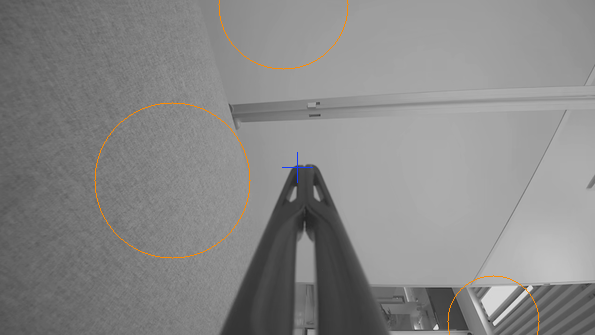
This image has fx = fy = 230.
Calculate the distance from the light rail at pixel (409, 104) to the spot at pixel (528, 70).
29.2 cm

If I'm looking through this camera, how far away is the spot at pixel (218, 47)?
58.3 cm

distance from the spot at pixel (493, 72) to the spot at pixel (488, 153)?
26.1 cm

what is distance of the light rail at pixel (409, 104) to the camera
61.8 cm

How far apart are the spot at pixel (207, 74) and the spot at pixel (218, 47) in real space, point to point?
37.6 cm

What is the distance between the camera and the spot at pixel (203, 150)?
26.7 cm

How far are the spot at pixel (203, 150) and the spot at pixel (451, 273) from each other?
121.5 cm

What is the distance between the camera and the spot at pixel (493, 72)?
54.8 cm

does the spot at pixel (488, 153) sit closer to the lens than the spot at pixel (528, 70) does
No

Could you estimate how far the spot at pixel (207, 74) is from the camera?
27.9 cm

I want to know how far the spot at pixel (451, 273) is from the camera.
102.5 cm

